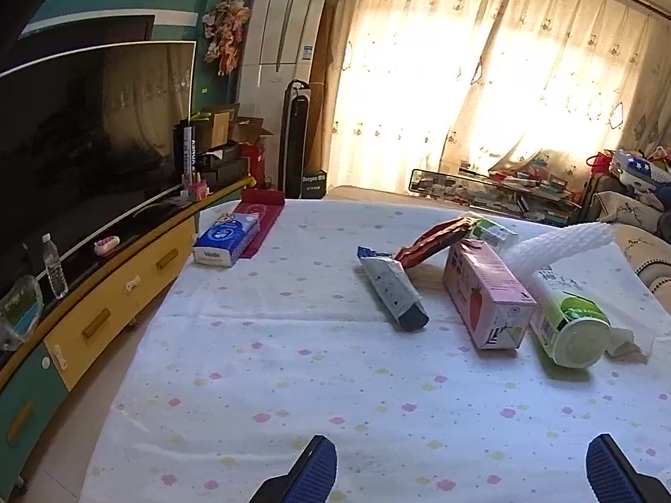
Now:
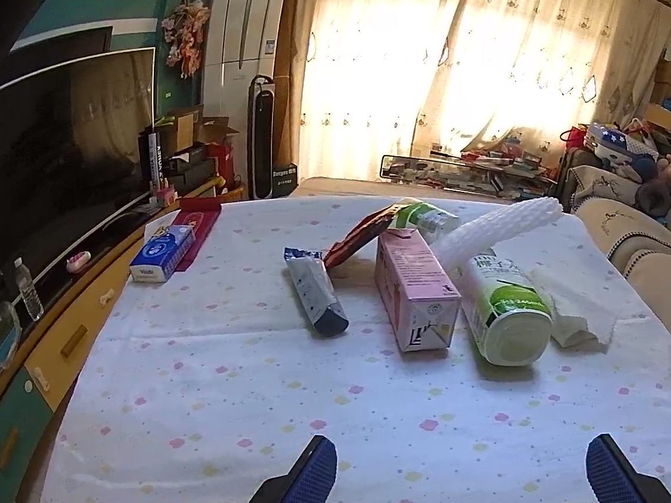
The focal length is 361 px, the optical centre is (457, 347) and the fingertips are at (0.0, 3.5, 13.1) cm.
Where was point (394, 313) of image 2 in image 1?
[469, 314]
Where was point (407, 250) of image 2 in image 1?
[481, 259]
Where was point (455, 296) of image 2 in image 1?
[531, 302]
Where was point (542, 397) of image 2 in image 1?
[597, 396]
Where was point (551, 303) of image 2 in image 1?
[603, 317]
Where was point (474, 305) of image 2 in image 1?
[543, 312]
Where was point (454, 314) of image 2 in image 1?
[527, 319]
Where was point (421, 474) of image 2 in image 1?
[504, 454]
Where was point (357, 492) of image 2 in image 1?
[450, 467]
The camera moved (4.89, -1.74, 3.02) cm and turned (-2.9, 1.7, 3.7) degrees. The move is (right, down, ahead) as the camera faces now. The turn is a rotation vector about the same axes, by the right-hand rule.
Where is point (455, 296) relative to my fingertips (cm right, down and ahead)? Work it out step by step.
Match in image 1: (531, 302)
Lens distortion: small
Corrected for the turn = (531, 302) rotated by (2.9, -1.7, -3.7) degrees = (517, 279)
Parallax in x = 517 - 455 = 62 px
Pixels from centre = 517 - 457 = 60 px
Depth = (focal length * move right - pixels from centre * move ahead) / parallax = (361 * 4.89 - 60 * 3.02) / 62 = (1765.29 - 181.2) / 62 = 1584.09 / 62 = 25.5 cm
Right of the camera = (x - centre x) * depth / focal length = (455 - 457) * 25.5 / 361 = -0.1 cm
Down from the camera = (y - centre y) * depth / focal length = (296 - 347) * 25.5 / 361 = -3.6 cm
From the fingertips = (right, down, depth) - fingertips = (-0.1, -3.6, 25.5) - (0.0, 3.5, 13.1) = (-0.1, -7.1, 12.4) cm
Would the fingertips close on that exact spot? no
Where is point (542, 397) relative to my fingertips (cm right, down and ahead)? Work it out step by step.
Match in image 1: (597, 396)
Lens distortion: too large to triangulate
Depth by eye ~ 26.1 cm
Right of the camera ~ 6.3 cm
Down from the camera ~ 3.7 cm
From the fingertips = (right, down, depth) - fingertips = (6.3, 3.7, 26.1) - (0.0, 3.5, 13.1) = (6.3, 0.2, 13.0) cm
Would the fingertips close on that exact spot? no
